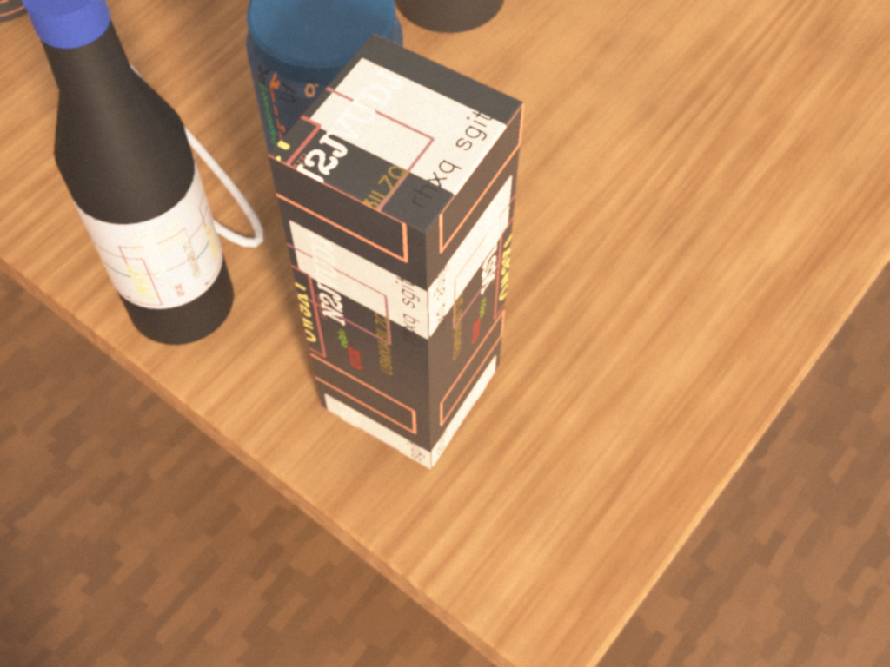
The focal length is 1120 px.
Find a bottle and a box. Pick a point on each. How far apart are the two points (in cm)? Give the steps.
Bottle: pixel (132, 178), depth ≈ 49.6 cm
Box: pixel (401, 241), depth ≈ 40.9 cm
Difference across the image ≈ 12.7 cm
Depth difference = 49.6 − 40.9 = 8.7 cm
Distance = √(difference across the image² + depth difference²) = √(12.7² + 8.7²) = 15.4 cm
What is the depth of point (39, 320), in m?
1.60
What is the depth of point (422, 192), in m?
0.40
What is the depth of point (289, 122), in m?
0.56
